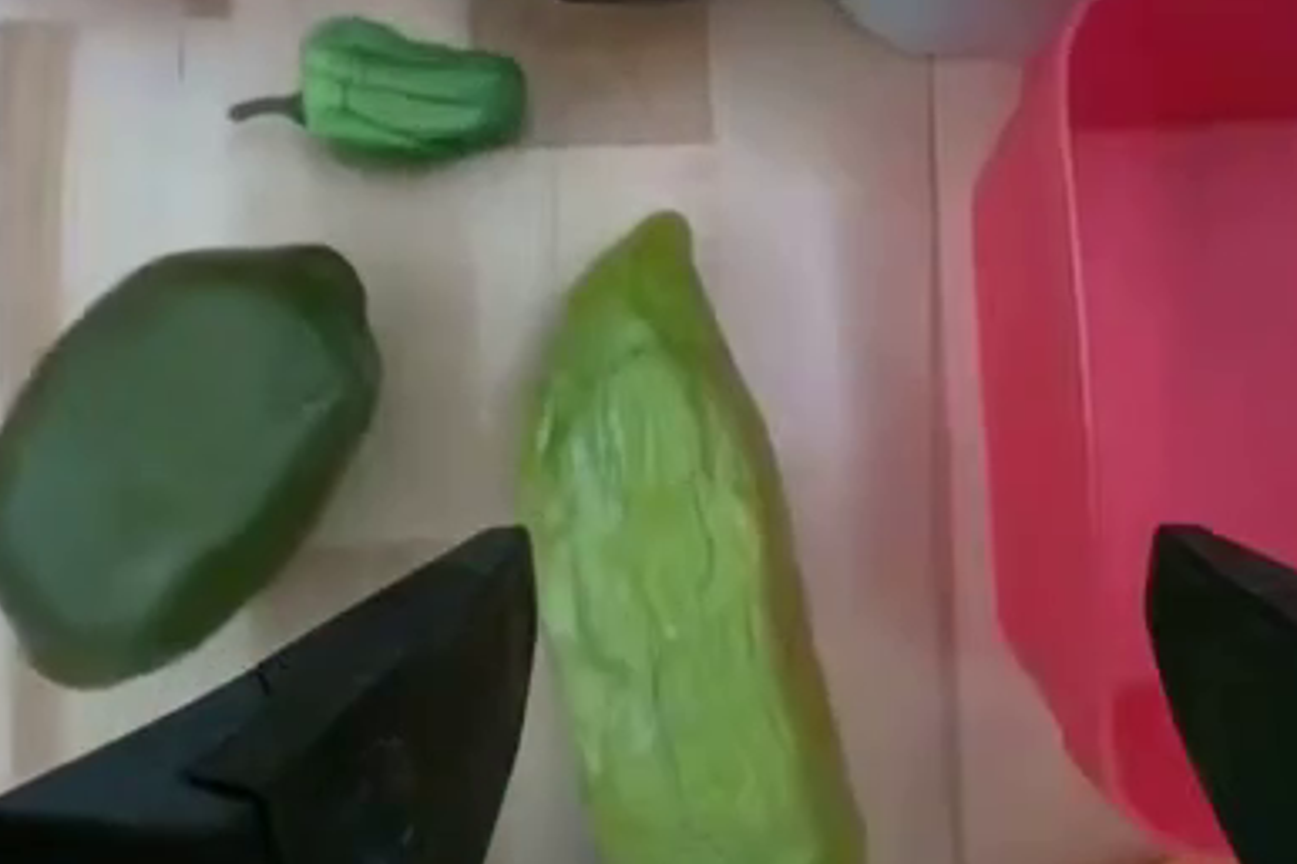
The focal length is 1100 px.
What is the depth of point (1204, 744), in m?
0.10
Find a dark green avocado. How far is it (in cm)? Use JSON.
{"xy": [176, 458], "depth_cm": 15.9}
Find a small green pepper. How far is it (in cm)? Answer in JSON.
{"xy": [401, 89], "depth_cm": 18.7}
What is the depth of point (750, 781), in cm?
16.7
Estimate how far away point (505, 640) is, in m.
0.10
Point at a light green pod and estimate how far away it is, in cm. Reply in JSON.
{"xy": [680, 606], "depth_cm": 16.6}
